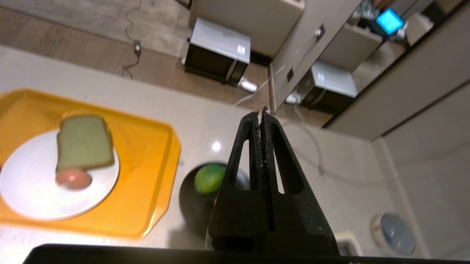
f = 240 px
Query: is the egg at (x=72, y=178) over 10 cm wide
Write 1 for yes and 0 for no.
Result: 0
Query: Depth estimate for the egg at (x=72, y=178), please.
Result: About 46.5 cm.
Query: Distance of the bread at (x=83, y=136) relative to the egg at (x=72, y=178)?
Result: About 9.9 cm.
